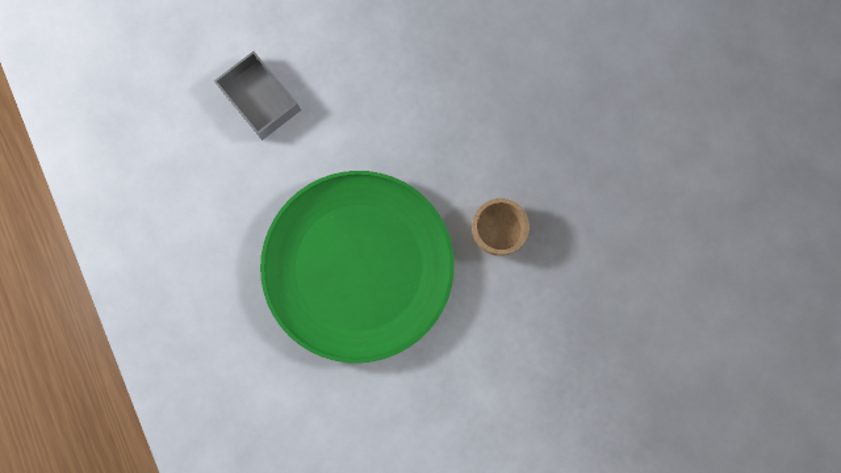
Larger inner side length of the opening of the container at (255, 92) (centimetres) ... 7.1 cm
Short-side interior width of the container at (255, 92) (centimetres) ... 4.8 cm
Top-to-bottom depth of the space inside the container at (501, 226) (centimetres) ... 2.0 cm
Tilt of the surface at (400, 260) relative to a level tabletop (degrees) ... 0 degrees
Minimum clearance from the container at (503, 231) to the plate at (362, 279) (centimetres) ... 2.4 cm
